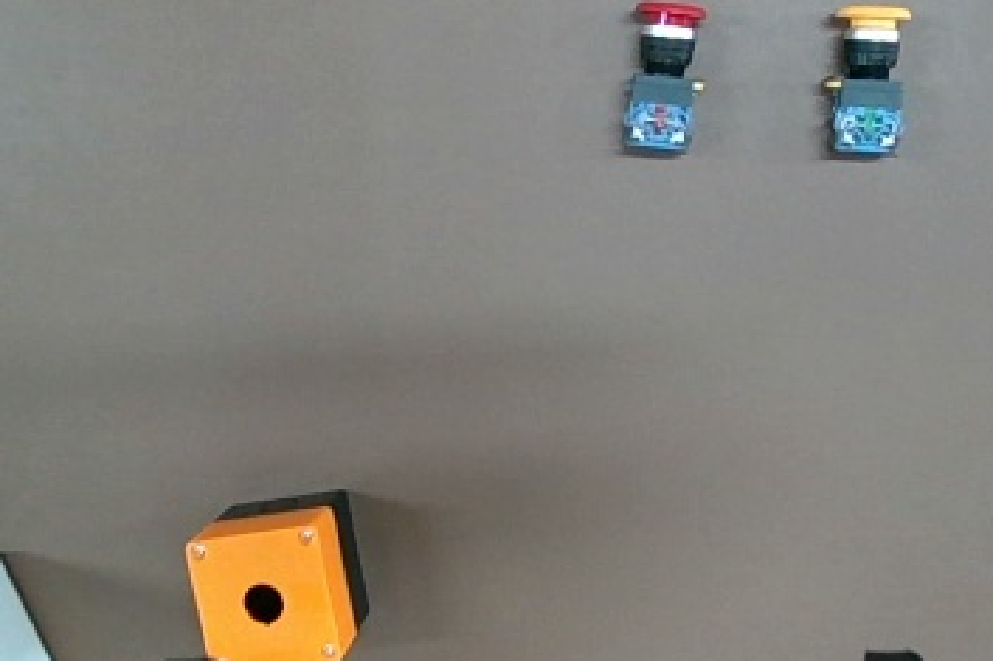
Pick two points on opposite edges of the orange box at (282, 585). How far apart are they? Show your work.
Real size ≈ 8.7 cm
Edge pixels: (194, 601), (360, 571)
Apparent size = √((360 − 194)² + (601 − 571)²) = 169 px
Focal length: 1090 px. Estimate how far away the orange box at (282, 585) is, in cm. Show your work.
Depth = focal length × real size ÷ apparent size = 1090 × 8.7 ÷ 169 = 56.1 cm
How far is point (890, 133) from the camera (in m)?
0.57
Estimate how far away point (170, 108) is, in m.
0.61
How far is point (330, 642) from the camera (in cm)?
57.2
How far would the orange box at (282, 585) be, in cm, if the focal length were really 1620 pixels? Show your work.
Depth = focal length × real size ÷ apparent size = 1620 × 8.7 ÷ 169 = 83.4 cm
